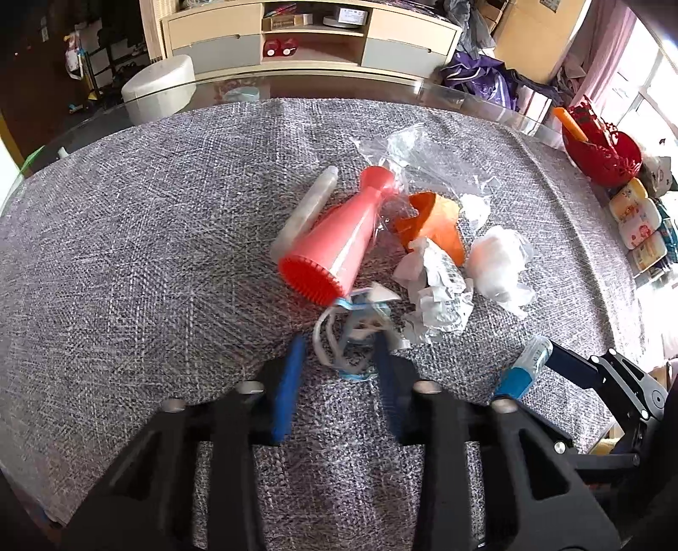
Depth to the point at column 247, row 276, please. (in centimeters) 14 centimeters
Work out how far the point at column 261, row 104 is from the point at column 440, row 70. (in centimeters) 141 centimeters
Depth comparison between the point at column 419, row 237 and the point at column 440, row 70: which is farther? the point at column 440, row 70
Next, the distance between the point at column 142, row 367 and the point at column 419, row 237. (in centimeters) 17 centimeters
